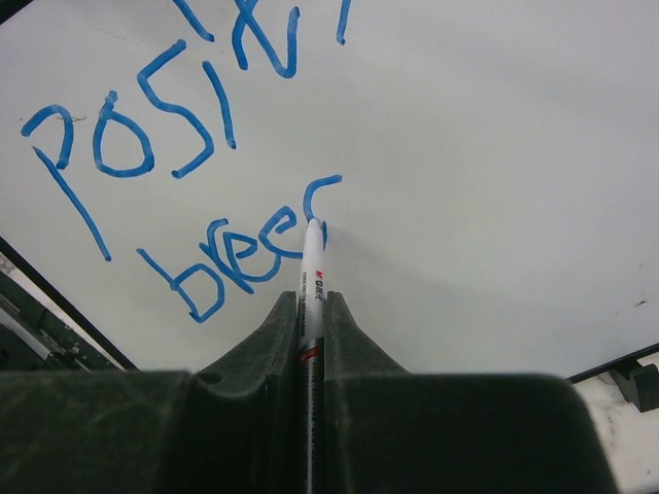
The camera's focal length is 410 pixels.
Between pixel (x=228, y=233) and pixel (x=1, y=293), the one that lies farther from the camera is pixel (x=1, y=293).
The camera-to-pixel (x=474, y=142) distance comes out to 0.177m.
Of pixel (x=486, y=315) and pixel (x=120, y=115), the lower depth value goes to pixel (x=120, y=115).
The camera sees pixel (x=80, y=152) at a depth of 0.175m.
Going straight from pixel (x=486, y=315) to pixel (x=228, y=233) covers 0.144m.
